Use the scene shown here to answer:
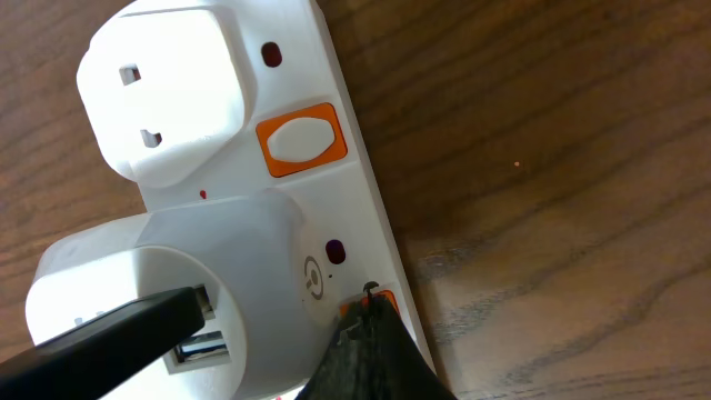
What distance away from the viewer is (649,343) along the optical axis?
11.0 centimetres

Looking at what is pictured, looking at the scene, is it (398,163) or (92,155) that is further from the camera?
(92,155)

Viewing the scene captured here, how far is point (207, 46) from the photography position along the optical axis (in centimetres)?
9.3

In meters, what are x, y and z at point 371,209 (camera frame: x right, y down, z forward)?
(0.005, 0.003, 0.102)

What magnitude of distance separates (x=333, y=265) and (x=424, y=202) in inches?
1.46

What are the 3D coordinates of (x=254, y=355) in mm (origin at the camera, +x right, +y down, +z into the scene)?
(-19, 31, 71)

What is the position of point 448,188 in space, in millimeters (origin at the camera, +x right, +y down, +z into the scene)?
(31, -3, 115)

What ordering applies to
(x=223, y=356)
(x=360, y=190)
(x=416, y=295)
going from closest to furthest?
(x=223, y=356) → (x=360, y=190) → (x=416, y=295)

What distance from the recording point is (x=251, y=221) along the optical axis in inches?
2.91

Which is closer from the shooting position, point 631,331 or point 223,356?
point 223,356

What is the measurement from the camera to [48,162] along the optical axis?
14.6 centimetres

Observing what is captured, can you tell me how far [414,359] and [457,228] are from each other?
0.197 ft

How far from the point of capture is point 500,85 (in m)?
0.108

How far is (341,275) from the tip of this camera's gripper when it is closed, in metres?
0.015

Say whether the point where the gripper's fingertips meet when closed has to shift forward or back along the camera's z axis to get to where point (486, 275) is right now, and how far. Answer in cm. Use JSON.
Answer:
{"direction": "forward", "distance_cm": 2.2}

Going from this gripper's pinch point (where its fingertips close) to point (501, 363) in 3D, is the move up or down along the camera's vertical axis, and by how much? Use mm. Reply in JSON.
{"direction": "down", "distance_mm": 21}

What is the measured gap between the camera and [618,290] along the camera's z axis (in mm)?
110

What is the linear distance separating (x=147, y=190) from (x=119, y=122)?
2.0 cm

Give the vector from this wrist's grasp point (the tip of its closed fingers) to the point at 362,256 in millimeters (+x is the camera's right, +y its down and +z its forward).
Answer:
(3, -18, 8)

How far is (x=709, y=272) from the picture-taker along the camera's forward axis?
0.104 m

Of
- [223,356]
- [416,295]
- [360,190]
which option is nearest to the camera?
[223,356]

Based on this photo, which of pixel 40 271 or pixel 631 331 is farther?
pixel 631 331

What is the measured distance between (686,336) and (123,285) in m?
0.153

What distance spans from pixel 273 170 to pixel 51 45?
113 millimetres

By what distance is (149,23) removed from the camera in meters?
0.096

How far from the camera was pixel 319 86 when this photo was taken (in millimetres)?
99

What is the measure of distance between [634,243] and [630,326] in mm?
26
